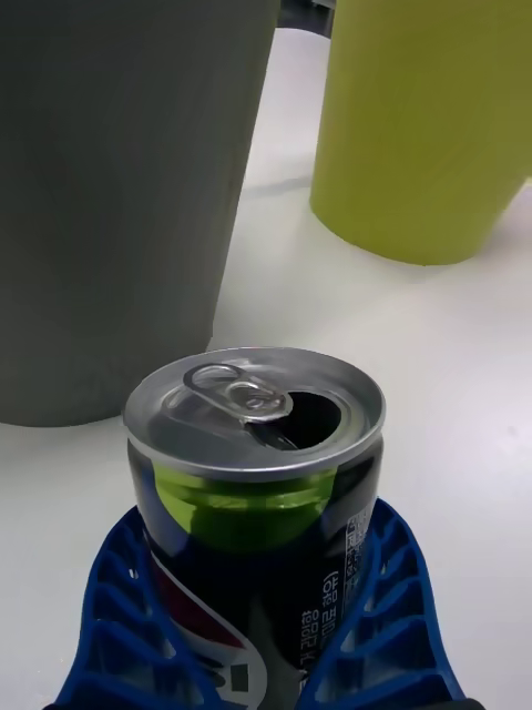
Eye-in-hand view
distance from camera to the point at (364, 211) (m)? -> ~0.331 metres
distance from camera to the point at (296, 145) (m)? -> ~0.488 metres
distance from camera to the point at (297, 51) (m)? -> ~0.818 metres
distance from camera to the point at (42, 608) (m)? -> ~0.150 metres
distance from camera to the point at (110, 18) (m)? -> ~0.101 metres
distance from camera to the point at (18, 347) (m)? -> ~0.161 metres
